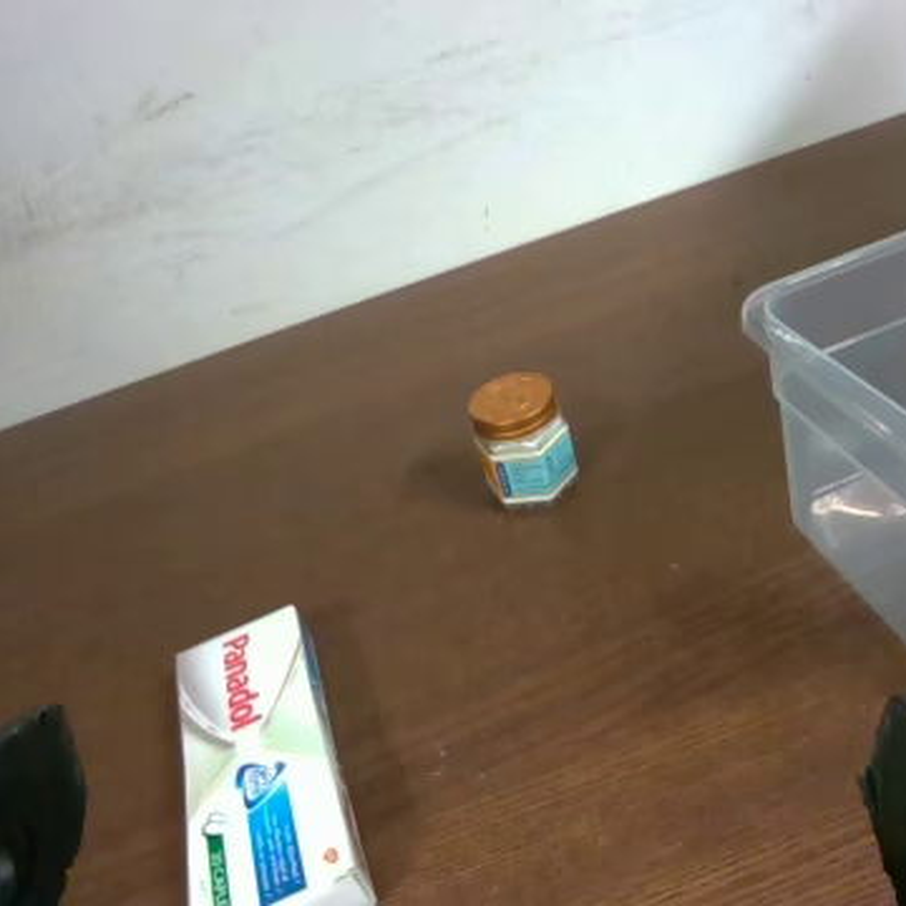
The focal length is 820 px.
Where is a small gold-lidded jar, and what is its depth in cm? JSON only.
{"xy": [522, 431], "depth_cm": 36.0}
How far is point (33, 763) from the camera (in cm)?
8.5
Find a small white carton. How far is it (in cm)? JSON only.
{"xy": [270, 834], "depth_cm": 24.8}
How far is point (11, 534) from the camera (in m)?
0.481
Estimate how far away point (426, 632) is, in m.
0.336
